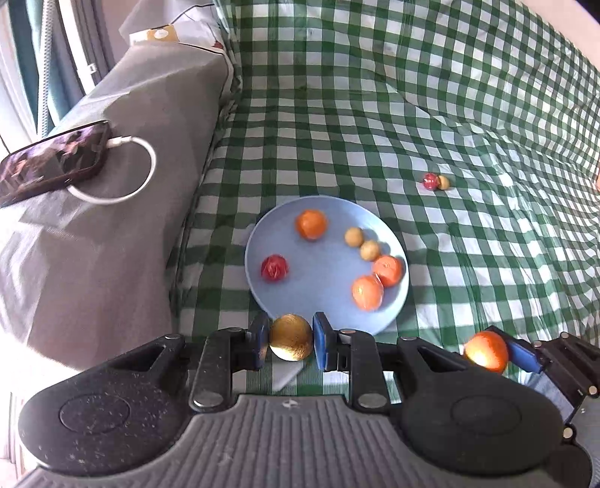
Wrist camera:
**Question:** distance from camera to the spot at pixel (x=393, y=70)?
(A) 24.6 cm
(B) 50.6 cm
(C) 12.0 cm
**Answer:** B

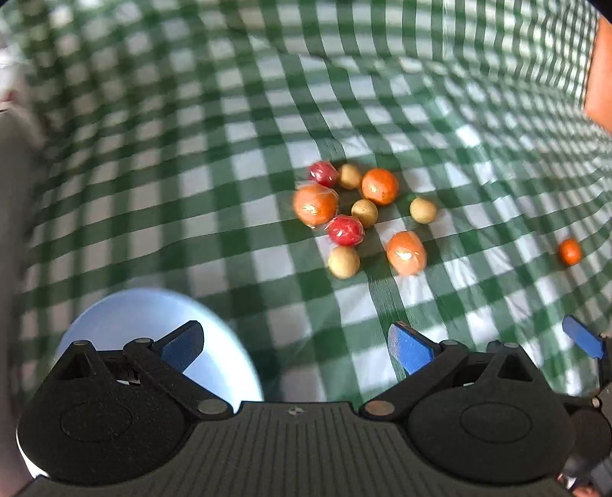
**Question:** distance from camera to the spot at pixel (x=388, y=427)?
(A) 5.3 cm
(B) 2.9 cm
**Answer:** A

